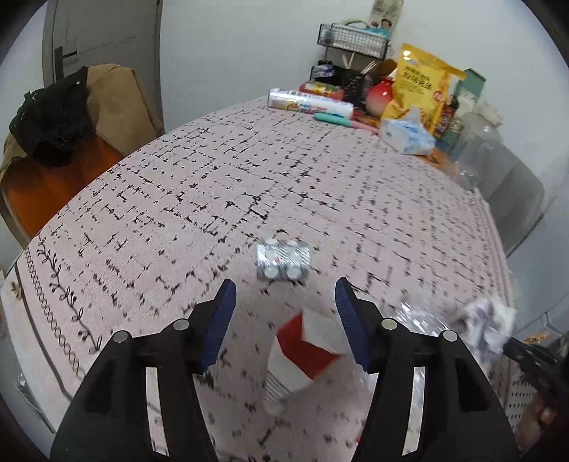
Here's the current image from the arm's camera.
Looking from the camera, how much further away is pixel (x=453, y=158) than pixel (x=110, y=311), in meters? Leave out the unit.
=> 0.260
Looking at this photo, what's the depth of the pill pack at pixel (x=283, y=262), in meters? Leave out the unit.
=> 0.183
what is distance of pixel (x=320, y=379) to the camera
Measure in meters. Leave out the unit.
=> 0.131
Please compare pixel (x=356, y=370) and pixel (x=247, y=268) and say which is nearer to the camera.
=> pixel (x=356, y=370)
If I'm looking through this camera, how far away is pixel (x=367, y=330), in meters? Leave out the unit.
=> 0.074
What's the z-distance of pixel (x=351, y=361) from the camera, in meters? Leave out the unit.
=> 0.142
